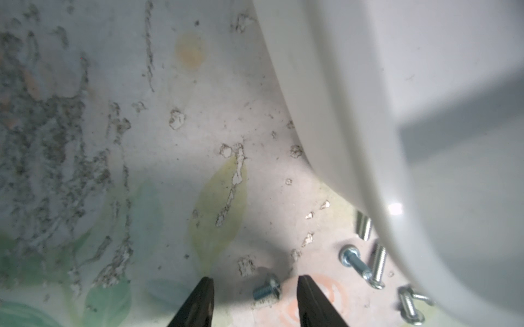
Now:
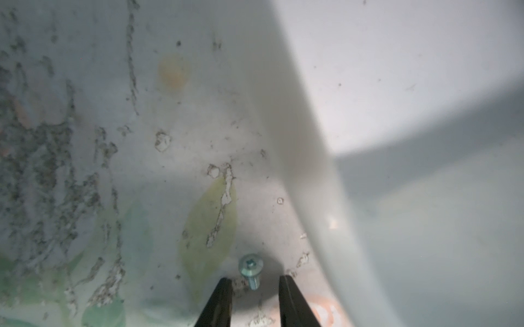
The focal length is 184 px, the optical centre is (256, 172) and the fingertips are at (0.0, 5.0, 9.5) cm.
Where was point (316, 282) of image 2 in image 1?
[320, 262]
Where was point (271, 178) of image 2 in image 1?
[281, 159]
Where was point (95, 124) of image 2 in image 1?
[108, 99]
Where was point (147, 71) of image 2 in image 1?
[164, 48]
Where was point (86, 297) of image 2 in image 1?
[91, 277]
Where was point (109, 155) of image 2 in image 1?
[122, 131]
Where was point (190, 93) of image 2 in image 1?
[206, 73]
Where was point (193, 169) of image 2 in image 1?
[206, 148]
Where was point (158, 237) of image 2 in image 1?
[168, 215]
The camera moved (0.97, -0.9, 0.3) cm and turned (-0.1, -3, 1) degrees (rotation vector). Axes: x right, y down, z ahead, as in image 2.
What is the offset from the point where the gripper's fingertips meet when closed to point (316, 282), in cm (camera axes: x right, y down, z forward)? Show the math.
Match in image 1: (320, 262)
Lens distortion: small
Without the rotation = (320, 262) rotated by (0.1, 3, -1) degrees = (333, 262)
Shift in y = 262 - 282 = -20 px
Pixels from centre = 262 - 172 = 90 px
Depth = (focal length * move down - pixels from centre * move ahead) / shift = (184 * (-0.9) - 90 * 0.3) / (-20) = (-165.6 - 27) / (-20) = -192.6 / (-20) = 9.6 cm
Right of the camera: about 3.2 cm
Down from the camera: about 5.4 cm
Offset = (right, down, depth) - fingertips = (3.2, 5.4, 9.6) - (0.0, 5.0, 9.5) = (3.2, 0.4, 0.1) cm
If I closed now, would that point be between the fingertips? maybe
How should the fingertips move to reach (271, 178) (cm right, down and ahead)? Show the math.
Match in image 1: (281, 159)
Lens distortion: small
Without the rotation = (281, 159) rotated by (0.1, 3, -1) degrees = (291, 158)
Shift in x = 291 - 271 = 20 px
Pixels from centre = 291 - 256 = 35 px
Depth = (focal length * move right - pixels from centre * move ahead) / shift = (184 * 0.97 - 35 * 0.3) / 20 = (178.48 - 10.5) / 20 = 167.98 / 20 = 8.4 cm
Right of the camera = (x - centre x) * depth / focal length = (271 - 256) * 8.4 / 184 = 0.7 cm
Down from the camera = (y - centre y) * depth / focal length = (178 - 172) * 8.4 / 184 = 0.3 cm
Offset = (right, down, depth) - fingertips = (0.7, 0.3, 8.4) - (0.0, 5.0, 9.5) = (0.7, -4.7, -1.1) cm
If I closed now, would that point be between the fingertips? no
